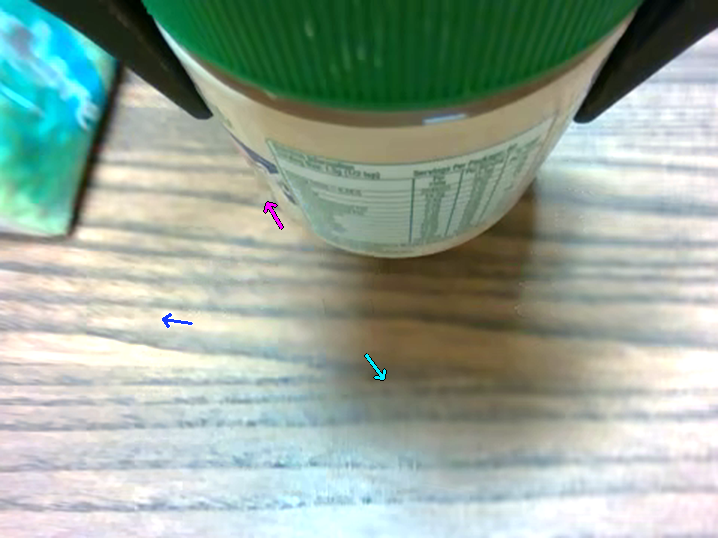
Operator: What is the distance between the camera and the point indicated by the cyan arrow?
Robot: ~10.5 cm
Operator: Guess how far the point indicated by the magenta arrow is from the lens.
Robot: ~11.7 cm
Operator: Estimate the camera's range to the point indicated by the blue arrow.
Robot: ~11.3 cm
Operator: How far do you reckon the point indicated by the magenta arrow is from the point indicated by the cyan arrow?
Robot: ~5.0 cm
